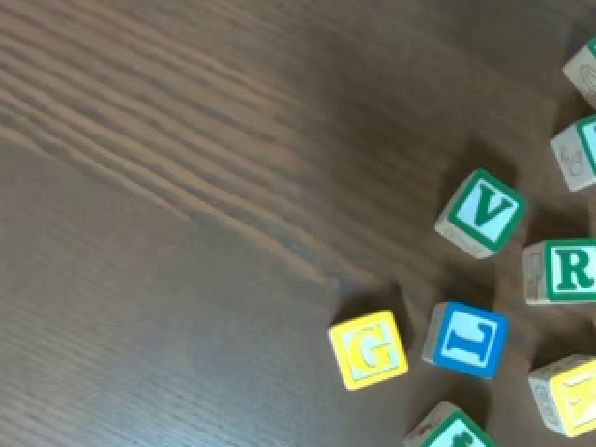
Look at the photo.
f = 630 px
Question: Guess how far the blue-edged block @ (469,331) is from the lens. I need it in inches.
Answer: about 11.5 in

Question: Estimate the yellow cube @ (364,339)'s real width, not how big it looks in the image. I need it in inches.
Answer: about 1.2 in

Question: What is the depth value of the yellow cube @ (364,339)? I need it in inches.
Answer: about 11.3 in

